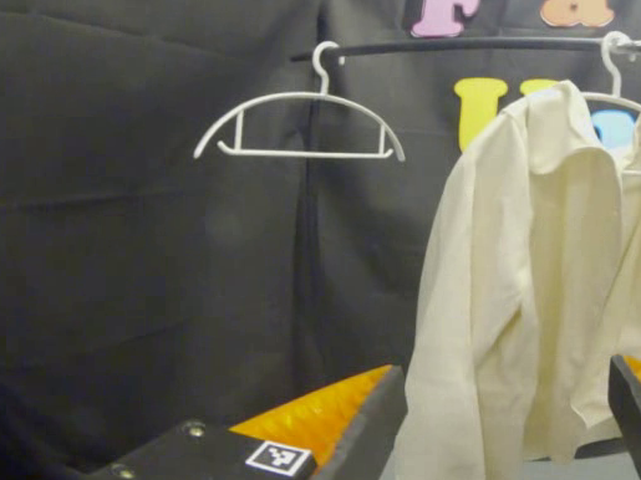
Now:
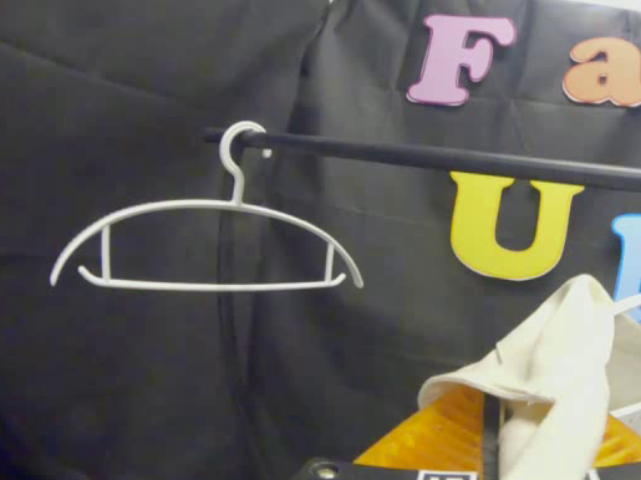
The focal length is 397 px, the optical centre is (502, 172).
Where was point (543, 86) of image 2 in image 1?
[524, 15]
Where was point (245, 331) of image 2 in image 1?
[290, 254]
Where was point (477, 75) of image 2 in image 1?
[469, 11]
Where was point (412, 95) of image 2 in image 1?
[416, 31]
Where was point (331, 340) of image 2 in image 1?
[365, 244]
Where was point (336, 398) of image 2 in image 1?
[375, 298]
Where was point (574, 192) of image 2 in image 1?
hidden
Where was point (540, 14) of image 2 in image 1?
out of view
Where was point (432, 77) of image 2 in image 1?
[431, 16]
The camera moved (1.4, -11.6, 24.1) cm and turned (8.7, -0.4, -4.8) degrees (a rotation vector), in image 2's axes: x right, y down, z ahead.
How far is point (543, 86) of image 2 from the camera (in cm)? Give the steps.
Match in image 1: (524, 15)
Lens distortion: too large to triangulate
Estimated depth ≈ 108.3 cm
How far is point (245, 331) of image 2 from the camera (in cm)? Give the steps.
Match in image 1: (290, 254)
Lens distortion: too large to triangulate
Estimated depth ≈ 88.3 cm
